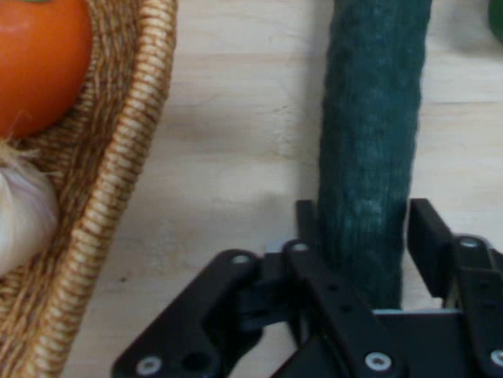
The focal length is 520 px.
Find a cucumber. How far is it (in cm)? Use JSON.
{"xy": [378, 91], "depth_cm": 18.8}
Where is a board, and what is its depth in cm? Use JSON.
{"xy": [235, 133], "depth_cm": 23.4}
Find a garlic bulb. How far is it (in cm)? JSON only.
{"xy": [22, 212], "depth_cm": 18.2}
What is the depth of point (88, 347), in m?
0.219
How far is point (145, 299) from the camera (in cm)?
22.2
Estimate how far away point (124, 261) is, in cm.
22.4
